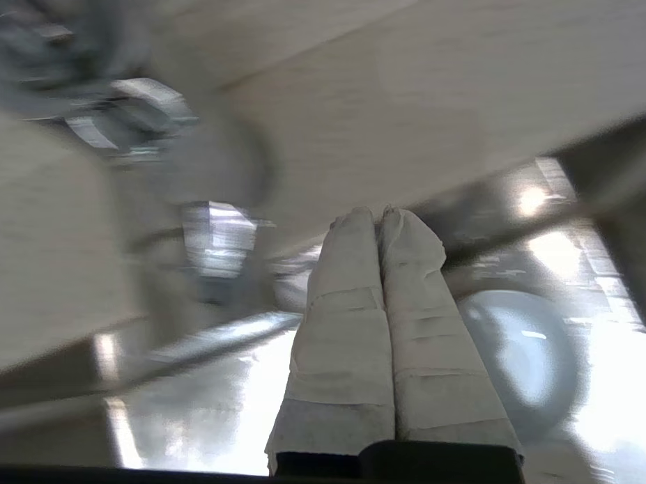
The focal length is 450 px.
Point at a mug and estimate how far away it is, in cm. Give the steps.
Position in the image: (524, 348)
Opposite edges: (500, 290), (560, 420)
Apparent size = √((560 − 500)² + (420 − 290)²) = 143 px
Real size ≈ 11.4 cm
Distance from the camera = focal length × real size / apparent size = 450 × 11.4 / 143 = 35.9 cm
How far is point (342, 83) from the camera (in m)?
0.221
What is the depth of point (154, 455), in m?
0.413
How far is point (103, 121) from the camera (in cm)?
12.3
